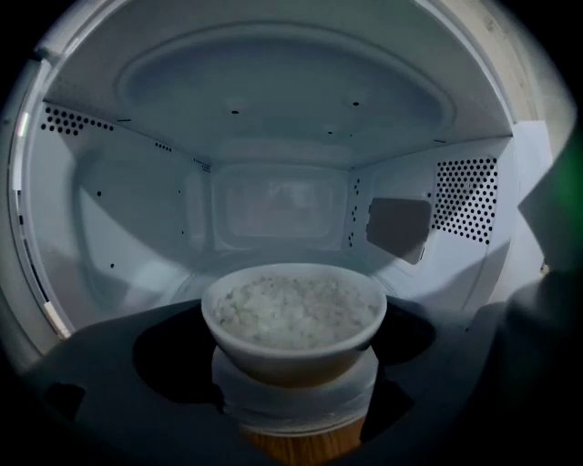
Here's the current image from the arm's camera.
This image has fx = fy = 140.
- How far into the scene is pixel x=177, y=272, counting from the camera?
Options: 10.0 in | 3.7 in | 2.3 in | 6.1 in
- 6.1 in
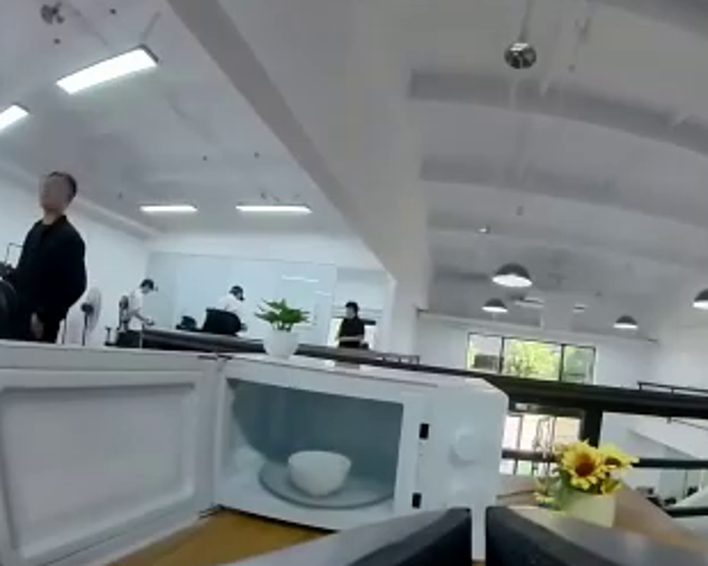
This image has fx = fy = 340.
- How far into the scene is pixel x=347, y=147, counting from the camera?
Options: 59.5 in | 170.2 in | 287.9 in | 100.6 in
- 100.6 in
